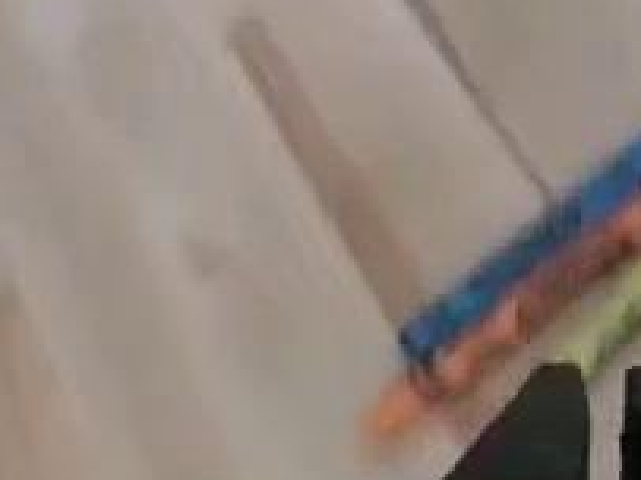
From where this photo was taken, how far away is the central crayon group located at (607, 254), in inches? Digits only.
7.7
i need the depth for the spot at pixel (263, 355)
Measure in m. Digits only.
0.242
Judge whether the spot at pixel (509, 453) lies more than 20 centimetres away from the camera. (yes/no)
No
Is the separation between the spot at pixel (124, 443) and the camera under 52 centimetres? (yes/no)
Yes
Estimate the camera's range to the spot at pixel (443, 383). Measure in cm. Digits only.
21.0
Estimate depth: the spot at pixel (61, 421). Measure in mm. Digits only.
274
